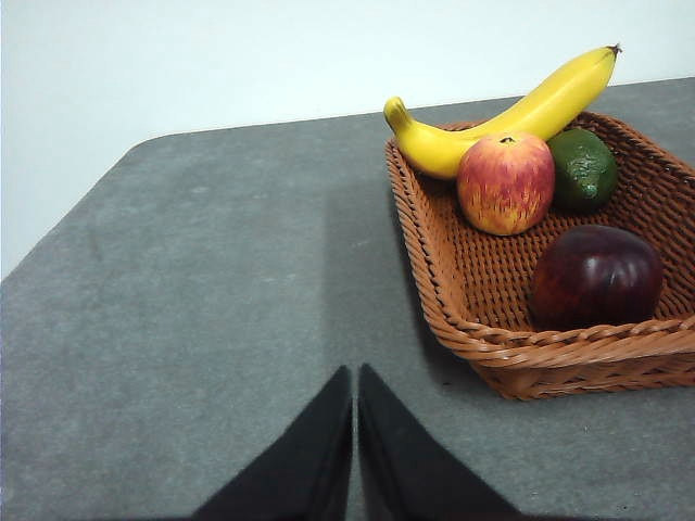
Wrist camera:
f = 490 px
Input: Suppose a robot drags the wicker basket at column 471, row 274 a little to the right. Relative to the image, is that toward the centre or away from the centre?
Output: away from the centre
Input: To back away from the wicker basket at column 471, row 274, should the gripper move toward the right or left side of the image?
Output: left
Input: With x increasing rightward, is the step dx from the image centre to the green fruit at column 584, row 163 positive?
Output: yes
